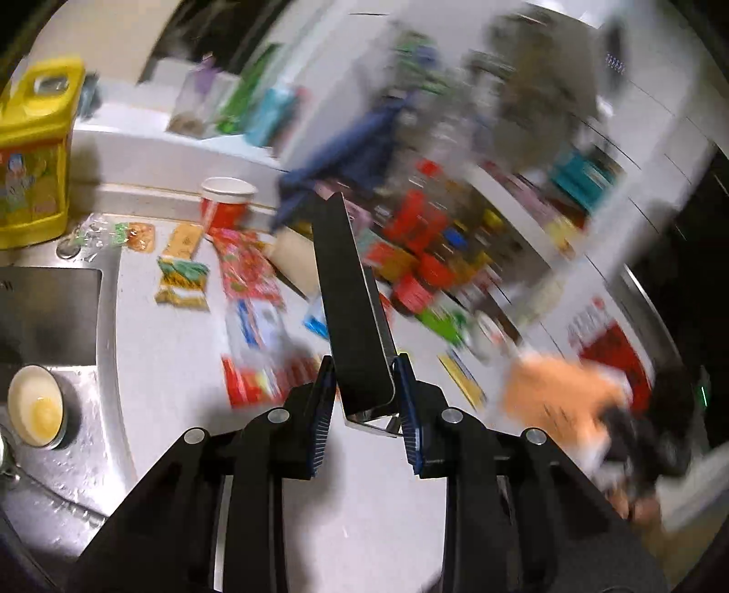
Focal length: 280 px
Depth estimate for the point at 487,170, please. Reply in plain English.
Answer:
It's 0.545 m away.
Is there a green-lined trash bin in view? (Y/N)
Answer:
N
Find the red paper cup. Give the pixel, then the depth in metres.
Answer:
225,203, 0.327 m
Tell me the distance from the viewpoint to the point at 343,184. Reply in plain English.
Answer:
0.391 m.
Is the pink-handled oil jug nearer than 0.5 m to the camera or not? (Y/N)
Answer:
No pink-handled oil jug in view, so I can't say.
